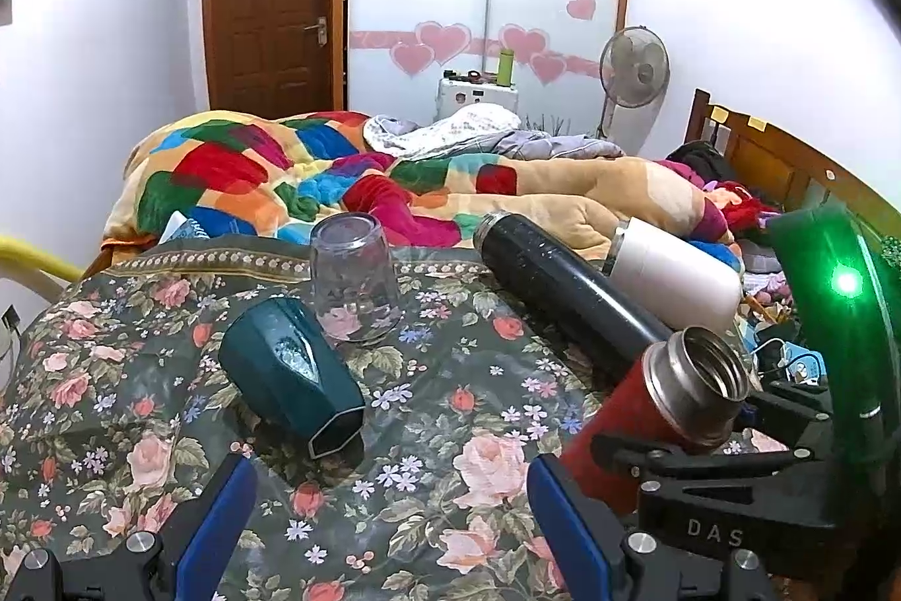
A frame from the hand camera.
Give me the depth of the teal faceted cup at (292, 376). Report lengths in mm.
217 millimetres.

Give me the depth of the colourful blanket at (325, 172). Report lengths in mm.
800 millimetres.

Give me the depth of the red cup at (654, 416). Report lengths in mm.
140 millimetres.

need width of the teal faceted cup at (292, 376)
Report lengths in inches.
2.4 inches.

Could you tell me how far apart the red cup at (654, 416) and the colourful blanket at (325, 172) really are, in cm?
81.6 centimetres.

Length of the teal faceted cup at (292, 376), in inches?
4.1 inches.

